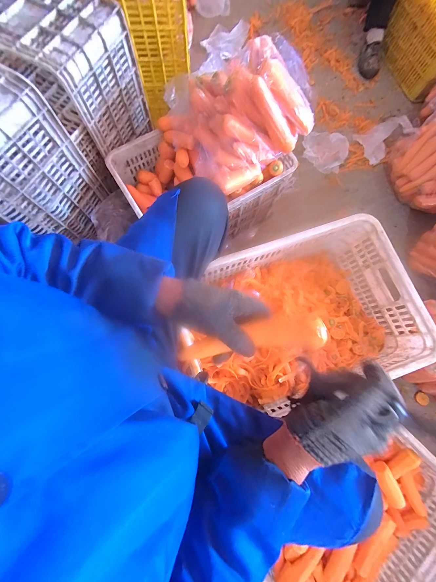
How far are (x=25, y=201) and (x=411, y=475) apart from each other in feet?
4.128

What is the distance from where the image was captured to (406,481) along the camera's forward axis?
635 millimetres

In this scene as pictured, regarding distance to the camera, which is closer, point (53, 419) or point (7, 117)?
point (53, 419)

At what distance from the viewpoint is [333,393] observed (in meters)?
0.271

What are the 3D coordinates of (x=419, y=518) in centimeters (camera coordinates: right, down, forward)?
(50.6, 57.1, 58.7)

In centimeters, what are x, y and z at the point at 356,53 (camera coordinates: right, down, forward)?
(73.0, -124.7, 123.2)

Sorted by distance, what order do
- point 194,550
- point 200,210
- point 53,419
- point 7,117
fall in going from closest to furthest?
point 53,419
point 194,550
point 200,210
point 7,117

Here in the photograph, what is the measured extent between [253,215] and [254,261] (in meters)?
0.262

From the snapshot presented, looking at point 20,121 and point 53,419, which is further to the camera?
point 20,121

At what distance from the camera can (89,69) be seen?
1.878 ft

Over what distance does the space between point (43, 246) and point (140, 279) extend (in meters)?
0.137

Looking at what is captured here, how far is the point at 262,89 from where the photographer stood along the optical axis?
54.7 centimetres

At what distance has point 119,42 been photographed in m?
0.613

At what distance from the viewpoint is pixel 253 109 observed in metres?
0.589

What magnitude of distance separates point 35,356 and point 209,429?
294mm

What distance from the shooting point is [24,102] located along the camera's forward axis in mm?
507

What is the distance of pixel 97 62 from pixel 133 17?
0.256 m

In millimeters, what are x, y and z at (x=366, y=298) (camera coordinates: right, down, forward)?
(489, 23, 773)

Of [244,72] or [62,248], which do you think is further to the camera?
[244,72]

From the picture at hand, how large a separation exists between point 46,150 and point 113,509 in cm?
75.1

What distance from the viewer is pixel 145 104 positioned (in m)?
0.788

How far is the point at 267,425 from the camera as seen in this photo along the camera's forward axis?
378 millimetres

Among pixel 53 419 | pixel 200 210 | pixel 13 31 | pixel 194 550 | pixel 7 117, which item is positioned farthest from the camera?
pixel 13 31
